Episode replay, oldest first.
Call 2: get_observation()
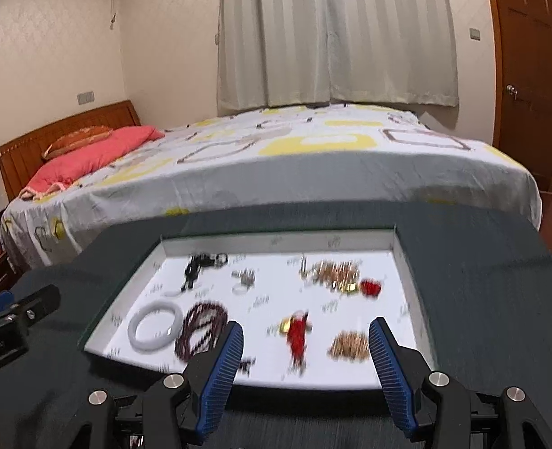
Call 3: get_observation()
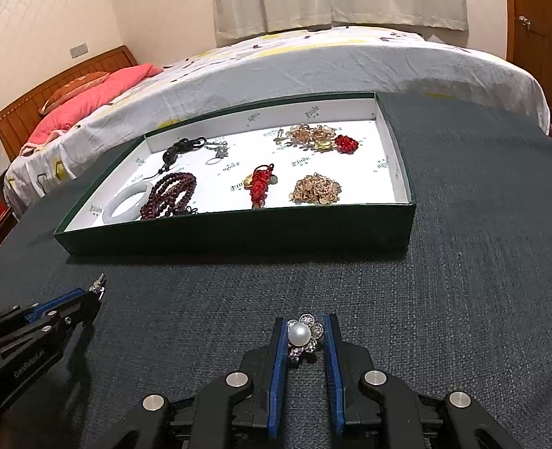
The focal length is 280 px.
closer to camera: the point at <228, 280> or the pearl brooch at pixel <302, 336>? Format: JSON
{"result": "pearl brooch at pixel <302, 336>"}
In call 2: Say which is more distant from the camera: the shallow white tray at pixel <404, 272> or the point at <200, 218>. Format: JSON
{"result": "point at <200, 218>"}
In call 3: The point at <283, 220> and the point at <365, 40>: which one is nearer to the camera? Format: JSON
{"result": "point at <283, 220>"}
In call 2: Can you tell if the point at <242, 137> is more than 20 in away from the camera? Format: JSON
{"result": true}
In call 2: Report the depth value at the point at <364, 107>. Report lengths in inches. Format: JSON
{"result_in": 60.5}
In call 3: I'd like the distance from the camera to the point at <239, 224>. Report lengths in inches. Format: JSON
{"result_in": 6.4}
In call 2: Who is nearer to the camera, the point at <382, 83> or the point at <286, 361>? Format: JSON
{"result": "point at <286, 361>"}
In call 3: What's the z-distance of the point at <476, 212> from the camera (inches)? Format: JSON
{"result_in": 6.4}
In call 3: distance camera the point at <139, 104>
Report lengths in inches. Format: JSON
{"result_in": 23.5}
